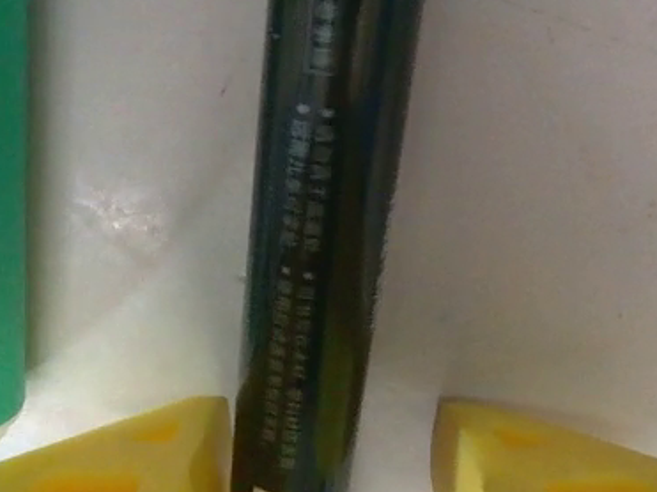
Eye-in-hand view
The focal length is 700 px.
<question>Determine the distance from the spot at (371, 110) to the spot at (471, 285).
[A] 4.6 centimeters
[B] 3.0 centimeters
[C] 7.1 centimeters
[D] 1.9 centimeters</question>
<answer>B</answer>
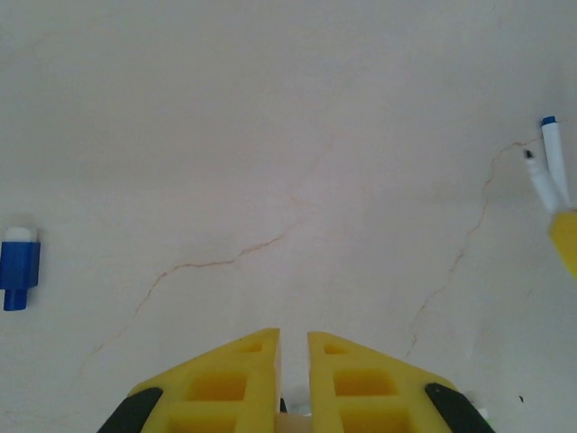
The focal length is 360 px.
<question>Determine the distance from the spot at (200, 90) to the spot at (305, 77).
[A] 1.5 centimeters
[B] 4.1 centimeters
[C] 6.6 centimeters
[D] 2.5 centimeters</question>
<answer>C</answer>
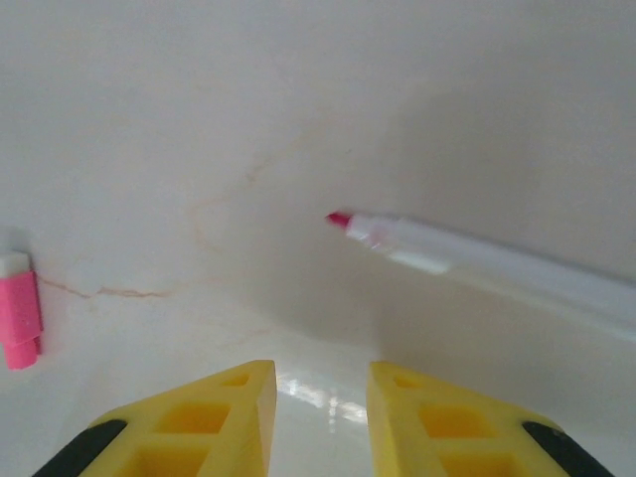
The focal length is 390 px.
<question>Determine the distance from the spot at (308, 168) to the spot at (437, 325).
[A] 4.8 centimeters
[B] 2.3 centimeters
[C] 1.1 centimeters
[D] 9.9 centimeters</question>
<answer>A</answer>
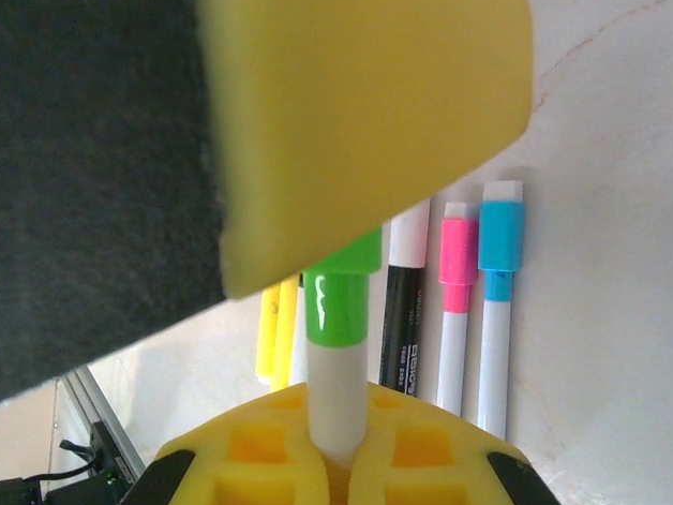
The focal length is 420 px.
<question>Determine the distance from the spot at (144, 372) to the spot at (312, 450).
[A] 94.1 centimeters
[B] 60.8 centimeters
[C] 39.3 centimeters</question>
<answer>C</answer>
